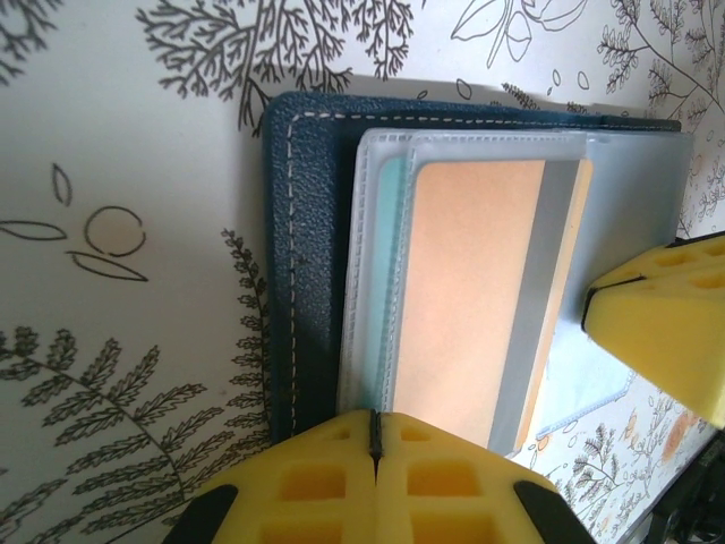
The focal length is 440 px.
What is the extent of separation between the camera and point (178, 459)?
76 mm

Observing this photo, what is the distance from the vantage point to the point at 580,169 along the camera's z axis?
0.106m

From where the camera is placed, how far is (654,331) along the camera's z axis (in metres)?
0.116

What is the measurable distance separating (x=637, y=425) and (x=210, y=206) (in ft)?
0.853

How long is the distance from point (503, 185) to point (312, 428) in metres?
0.061

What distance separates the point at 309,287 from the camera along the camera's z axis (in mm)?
78

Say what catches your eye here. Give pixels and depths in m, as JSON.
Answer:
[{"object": "tan-orange card", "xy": [476, 307], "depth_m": 0.099}]

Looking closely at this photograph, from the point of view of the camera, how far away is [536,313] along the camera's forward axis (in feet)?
0.372

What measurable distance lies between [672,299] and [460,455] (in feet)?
0.254

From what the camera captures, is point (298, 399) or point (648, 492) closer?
point (298, 399)

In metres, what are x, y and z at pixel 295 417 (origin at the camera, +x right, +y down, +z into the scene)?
(-0.014, 0.028, 0.085)

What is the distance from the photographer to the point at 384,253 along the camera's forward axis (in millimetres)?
79

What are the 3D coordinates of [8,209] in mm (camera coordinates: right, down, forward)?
(-43, -8, 53)

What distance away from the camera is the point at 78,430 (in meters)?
0.065

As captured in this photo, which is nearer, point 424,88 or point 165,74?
point 165,74

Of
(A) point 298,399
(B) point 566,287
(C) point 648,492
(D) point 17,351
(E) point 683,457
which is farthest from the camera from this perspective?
(E) point 683,457

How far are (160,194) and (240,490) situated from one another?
0.044m

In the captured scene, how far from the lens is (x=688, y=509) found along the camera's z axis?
364 mm
